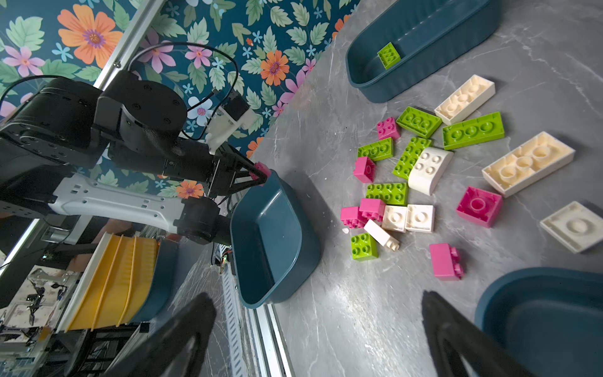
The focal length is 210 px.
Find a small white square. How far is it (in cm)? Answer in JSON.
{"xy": [419, 212], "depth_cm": 27.6}
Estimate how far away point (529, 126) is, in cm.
24.6
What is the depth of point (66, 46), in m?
0.493
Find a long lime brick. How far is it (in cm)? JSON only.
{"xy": [480, 130], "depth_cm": 26.7}
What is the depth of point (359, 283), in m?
0.305
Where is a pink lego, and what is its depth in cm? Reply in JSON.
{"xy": [480, 204], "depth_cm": 23.6}
